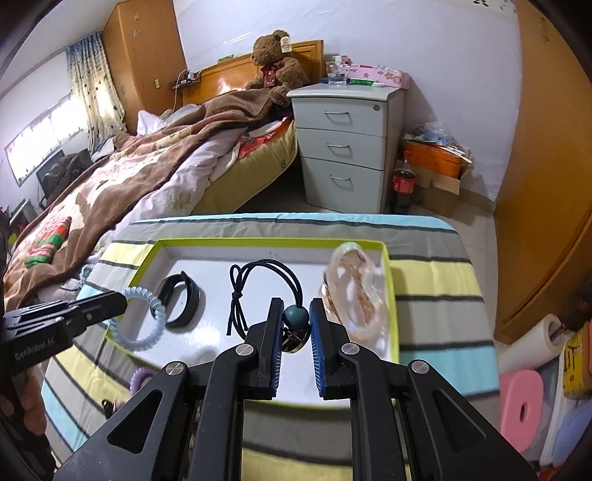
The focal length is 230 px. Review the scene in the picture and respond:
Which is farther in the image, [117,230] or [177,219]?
[117,230]

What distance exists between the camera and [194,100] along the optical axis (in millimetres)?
1583

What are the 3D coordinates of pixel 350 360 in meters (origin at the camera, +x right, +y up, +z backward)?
(0.020, -0.040, -0.072)

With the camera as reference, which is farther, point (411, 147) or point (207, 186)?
point (411, 147)

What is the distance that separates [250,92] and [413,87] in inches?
32.26

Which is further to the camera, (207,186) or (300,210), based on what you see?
(300,210)

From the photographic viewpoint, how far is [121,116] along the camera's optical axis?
5.404 feet

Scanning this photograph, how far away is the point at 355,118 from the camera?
2.343 ft

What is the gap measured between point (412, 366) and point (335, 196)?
40.15 inches

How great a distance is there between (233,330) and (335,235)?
15.8 cm

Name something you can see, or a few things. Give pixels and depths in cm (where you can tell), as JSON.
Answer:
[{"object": "cola bottle", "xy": [402, 185], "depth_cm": 87.9}, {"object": "teal bead", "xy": [296, 315], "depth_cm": 11.4}, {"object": "teddy bear", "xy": [277, 62], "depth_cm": 82.7}, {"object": "unmade bed", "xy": [148, 158], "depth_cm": 88.4}, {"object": "black elastic cord", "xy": [259, 273]}, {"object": "wooden wardrobe", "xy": [548, 166]}]

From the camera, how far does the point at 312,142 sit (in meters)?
0.887

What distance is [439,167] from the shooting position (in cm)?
83.5

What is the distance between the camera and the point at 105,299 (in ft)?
0.412

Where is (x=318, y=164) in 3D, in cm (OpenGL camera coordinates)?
(10.7, 37.3, -95.4)

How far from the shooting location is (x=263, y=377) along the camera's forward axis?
6.7 centimetres

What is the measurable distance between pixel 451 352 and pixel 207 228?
0.337 metres

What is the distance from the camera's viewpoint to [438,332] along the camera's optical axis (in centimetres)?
17.0
